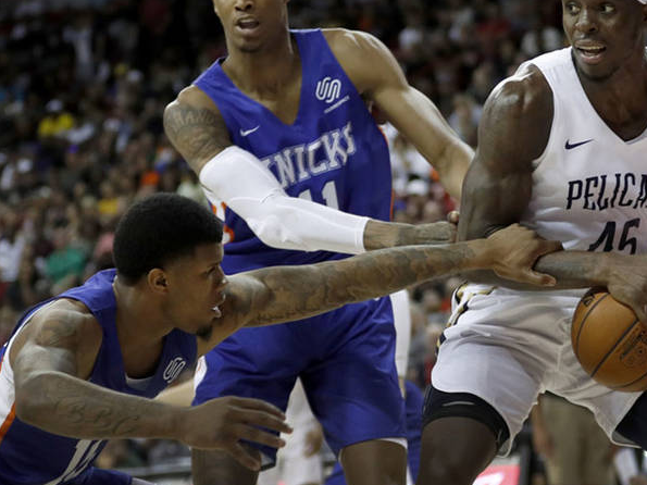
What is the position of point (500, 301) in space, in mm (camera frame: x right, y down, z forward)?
(574, 192, 4534)

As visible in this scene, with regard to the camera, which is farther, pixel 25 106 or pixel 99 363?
pixel 25 106

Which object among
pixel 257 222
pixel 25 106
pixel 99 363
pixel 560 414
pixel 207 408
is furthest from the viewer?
pixel 25 106

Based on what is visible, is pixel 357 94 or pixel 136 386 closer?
pixel 136 386

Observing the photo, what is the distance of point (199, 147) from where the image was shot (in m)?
4.88

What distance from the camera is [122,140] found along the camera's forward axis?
2064 centimetres

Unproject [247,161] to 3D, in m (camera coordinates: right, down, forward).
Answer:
(-0.26, -0.27, 4.74)

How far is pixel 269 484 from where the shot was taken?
342 inches

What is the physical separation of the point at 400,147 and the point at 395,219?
290cm

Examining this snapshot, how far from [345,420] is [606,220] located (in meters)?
1.13

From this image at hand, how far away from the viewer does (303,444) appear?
28.1 ft

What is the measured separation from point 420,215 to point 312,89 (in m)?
8.55

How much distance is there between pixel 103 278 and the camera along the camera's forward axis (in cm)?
410

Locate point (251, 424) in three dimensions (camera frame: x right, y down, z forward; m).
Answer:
(-0.17, 0.42, 3.24)

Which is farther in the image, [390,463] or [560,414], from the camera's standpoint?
[560,414]

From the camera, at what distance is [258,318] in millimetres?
4144

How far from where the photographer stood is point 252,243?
495 cm

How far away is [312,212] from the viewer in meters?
4.53

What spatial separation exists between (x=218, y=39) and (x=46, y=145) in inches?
135

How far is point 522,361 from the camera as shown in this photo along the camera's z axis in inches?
176

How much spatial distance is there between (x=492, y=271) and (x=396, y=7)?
17.1 metres

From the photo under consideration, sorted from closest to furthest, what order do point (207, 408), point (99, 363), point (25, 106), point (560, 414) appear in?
point (207, 408) < point (99, 363) < point (560, 414) < point (25, 106)

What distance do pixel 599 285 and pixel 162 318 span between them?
1316 mm
